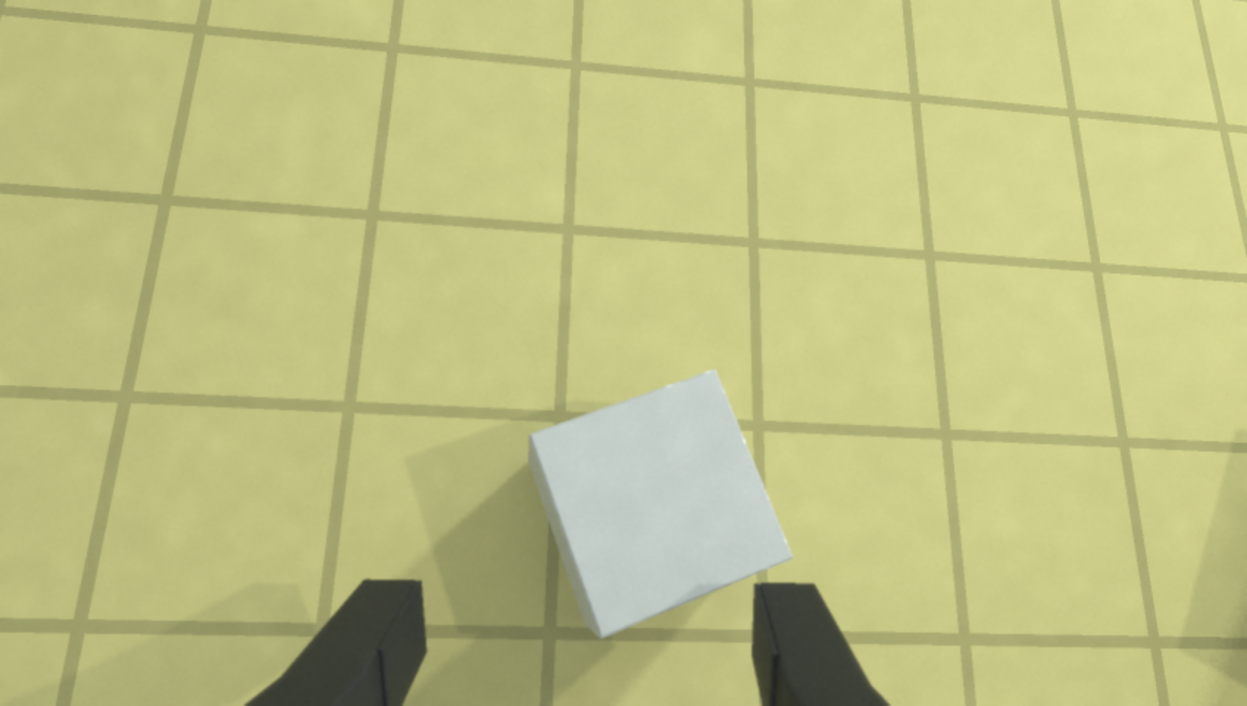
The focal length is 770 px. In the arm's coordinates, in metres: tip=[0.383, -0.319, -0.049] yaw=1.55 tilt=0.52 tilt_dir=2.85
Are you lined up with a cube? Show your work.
Cube: pixel (655, 502)
Spot straight below the gripper: (573, 606)
Error right in the image ≈ 0.012 m
Error up in the image ≈ 0.019 m
Image right, in the arm's axes = (cos(yaw), sin(yaw)) = (cos(1.55), sin(1.55)) = (0.021, 1.000)
Image up, in the arm's axes = (-sin(yaw), cos(yaw)) = (-1.000, 0.021)
Move = error right * image right + error up * image up = 0.012 * (0.021, 1.000) + 0.019 * (-1.000, 0.021) = (-0.019, 0.012) m
New position = tip + move = (0.383, -0.319) + (-0.019, 0.012) = (0.364, -0.307) m
Distance to move = sqrt((-0.019)^2 + 0.012^2) = 0.022 m
Lined up (within 0.02 m)? 0.022 >= 0.02, so no
